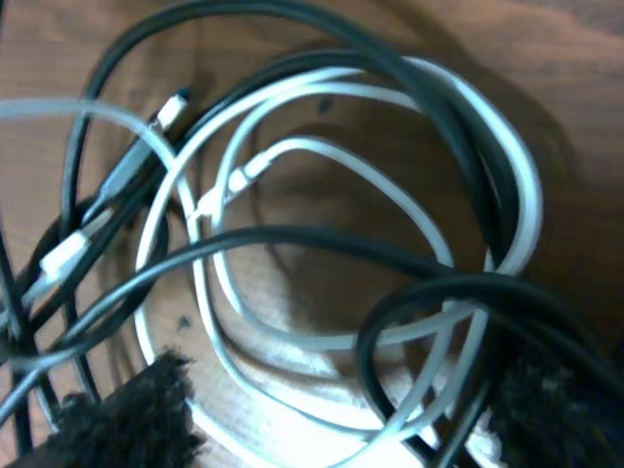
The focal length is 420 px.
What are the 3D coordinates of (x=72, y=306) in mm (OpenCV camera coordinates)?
(-80, 24, 143)

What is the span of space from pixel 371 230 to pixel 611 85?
62mm

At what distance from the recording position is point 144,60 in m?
0.143

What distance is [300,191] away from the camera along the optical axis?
11.9 centimetres

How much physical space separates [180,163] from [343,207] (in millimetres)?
53

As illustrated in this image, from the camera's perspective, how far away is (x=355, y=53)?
106 millimetres

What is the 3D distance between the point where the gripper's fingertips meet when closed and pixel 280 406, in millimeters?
36

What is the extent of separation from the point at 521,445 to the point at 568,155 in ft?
0.198

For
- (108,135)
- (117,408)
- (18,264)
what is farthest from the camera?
(18,264)

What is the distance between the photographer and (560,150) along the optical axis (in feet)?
0.298

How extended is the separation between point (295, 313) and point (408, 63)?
0.072 metres

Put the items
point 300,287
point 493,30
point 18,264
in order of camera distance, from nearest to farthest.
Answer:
point 493,30 < point 300,287 < point 18,264

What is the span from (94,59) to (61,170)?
4.4 centimetres

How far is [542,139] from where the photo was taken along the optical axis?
0.303 feet

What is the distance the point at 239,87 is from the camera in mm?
123

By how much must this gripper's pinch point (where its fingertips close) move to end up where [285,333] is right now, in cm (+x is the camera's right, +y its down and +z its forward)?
(-1.0, -0.6, 2.5)

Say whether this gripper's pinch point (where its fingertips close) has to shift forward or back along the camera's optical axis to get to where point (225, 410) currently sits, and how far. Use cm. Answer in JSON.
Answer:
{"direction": "forward", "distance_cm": 3.9}

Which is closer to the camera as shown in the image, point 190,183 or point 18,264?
point 190,183

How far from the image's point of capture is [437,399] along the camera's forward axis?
9.6 centimetres

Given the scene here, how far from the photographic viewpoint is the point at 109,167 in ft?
0.501

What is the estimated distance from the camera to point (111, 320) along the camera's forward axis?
0.125 metres

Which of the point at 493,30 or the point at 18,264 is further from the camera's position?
the point at 18,264

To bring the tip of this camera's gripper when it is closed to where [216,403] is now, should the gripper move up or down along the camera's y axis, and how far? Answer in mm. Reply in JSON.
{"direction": "down", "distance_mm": 20}

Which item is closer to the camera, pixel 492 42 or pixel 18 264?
pixel 492 42

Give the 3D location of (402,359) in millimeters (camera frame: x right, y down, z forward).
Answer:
(23, 32, 108)

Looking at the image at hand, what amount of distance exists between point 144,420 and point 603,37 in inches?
4.77

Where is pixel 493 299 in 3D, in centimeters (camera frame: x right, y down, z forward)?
(3.5, 1.3, 8.0)
